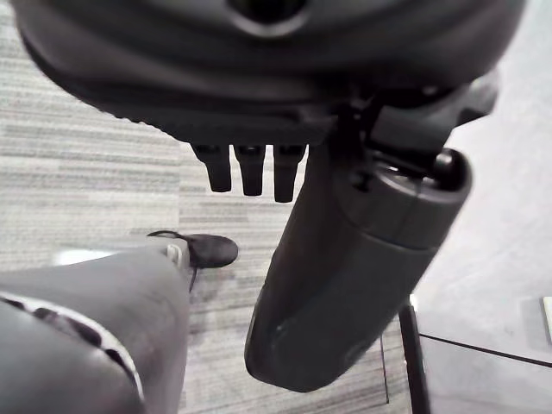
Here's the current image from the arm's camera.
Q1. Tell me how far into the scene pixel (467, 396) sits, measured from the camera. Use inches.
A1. 21.0 inches

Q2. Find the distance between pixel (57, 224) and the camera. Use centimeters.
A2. 50.2 centimeters

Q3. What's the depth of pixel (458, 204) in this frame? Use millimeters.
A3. 62 millimeters

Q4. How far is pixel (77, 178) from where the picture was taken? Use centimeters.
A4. 52.9 centimeters

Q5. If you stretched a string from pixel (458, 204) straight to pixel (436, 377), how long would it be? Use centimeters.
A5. 73.1 centimeters

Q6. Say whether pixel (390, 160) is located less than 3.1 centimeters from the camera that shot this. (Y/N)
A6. N

